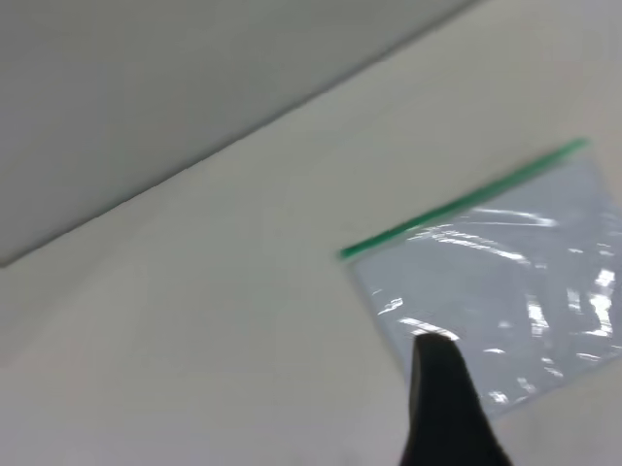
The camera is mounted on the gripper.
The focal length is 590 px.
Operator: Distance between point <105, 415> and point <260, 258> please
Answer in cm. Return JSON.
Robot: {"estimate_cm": 24}
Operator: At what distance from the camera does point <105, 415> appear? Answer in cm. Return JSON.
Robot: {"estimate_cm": 64}
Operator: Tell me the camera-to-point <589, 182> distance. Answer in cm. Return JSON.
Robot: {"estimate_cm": 69}
